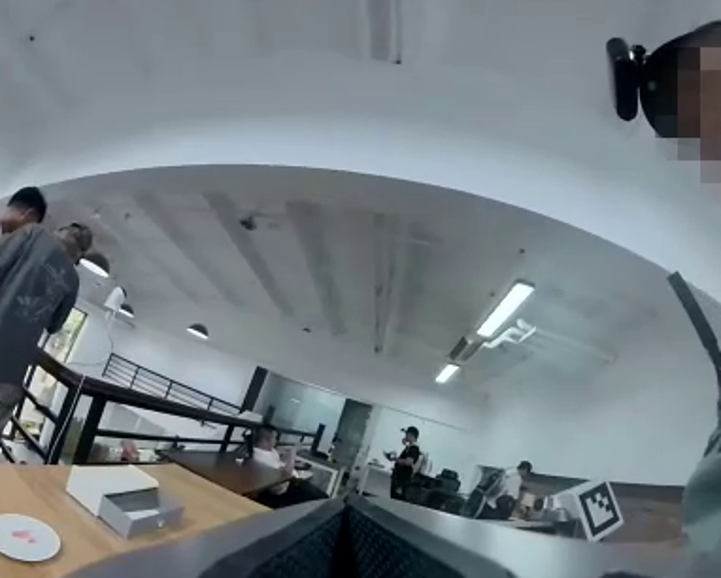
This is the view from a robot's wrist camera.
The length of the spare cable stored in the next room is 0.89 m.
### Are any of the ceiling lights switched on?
Yes, they are

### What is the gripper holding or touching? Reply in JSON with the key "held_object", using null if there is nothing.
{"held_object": null}

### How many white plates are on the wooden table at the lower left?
One plate

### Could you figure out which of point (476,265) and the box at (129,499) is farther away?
Point (476,265) sits farther back.

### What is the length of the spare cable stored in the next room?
0.89 m

